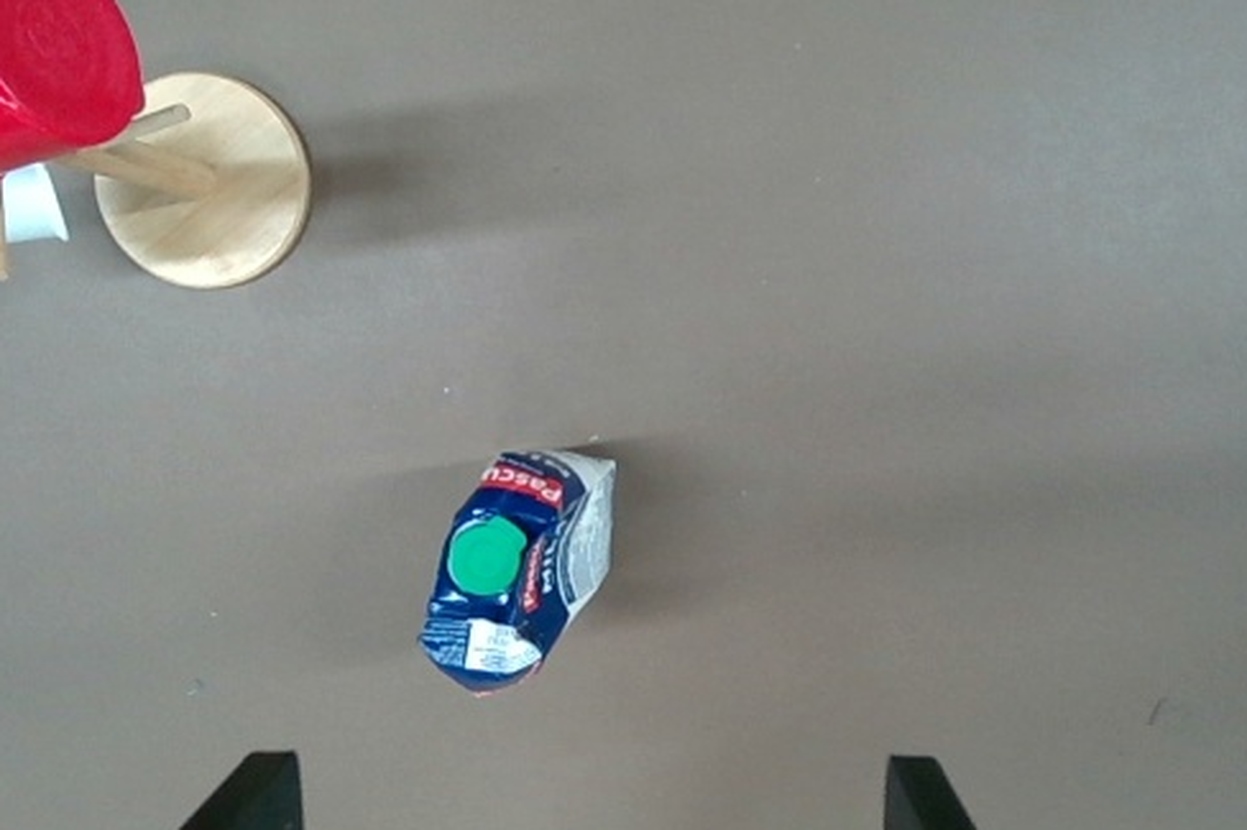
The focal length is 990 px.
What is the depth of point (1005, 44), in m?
0.584
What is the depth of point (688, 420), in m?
0.613
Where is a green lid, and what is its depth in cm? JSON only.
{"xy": [486, 550], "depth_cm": 43.1}
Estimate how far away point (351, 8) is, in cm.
57.6
